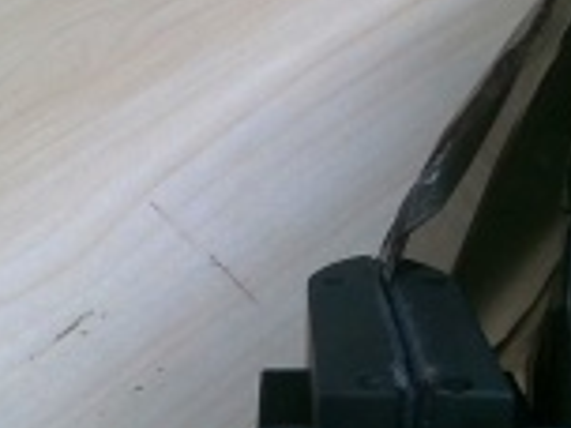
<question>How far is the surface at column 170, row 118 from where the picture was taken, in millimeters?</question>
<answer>It's about 268 millimeters away.</answer>
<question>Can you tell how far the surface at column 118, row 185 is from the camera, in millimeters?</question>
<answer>The camera is 252 millimeters from the surface at column 118, row 185.</answer>
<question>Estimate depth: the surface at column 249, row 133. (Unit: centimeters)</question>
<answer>Around 26.8 centimeters.</answer>
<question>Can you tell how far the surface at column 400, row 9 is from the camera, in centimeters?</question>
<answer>Roughly 30.4 centimeters from the viewpoint.</answer>
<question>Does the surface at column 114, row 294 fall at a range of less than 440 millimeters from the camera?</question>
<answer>Yes</answer>
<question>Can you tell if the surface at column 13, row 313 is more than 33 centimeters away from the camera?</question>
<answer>No</answer>
